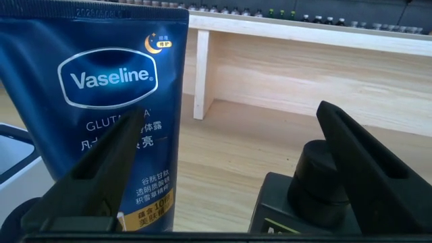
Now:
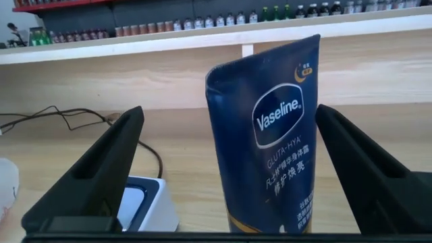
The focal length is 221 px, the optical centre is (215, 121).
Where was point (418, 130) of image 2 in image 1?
hidden
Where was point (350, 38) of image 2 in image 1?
[312, 47]
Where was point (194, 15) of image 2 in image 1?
[201, 2]
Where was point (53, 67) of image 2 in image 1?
hidden
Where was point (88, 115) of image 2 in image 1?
hidden
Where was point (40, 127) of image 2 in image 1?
out of view
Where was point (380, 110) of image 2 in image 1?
hidden
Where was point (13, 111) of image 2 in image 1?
out of view
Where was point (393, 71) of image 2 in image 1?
[348, 89]
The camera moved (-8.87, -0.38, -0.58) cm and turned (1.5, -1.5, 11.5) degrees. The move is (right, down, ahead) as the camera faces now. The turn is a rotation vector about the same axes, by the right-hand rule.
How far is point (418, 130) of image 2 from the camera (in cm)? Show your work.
Same point in image 1: hidden, so can't triangulate
Depth: about 35.4 cm
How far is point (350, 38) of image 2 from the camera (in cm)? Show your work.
Same point in image 1: (312, 47)
Lens distortion: small
Corrected for the turn = (312, 47) rotated by (-1.5, 1.5, -11.5) degrees = (302, 34)
Parallax in x = 302 - 350 = -48 px
Pixels from centre = 302 - 215 = 87 px
Depth = (focal length * move right - pixels from centre * move ahead) / parallax = (221 * (-8.87) - 87 * (-0.58)) / (-48) = (-1960.27 - (-50.46)) / (-48) = -1909.81 / (-48) = 39.8 cm
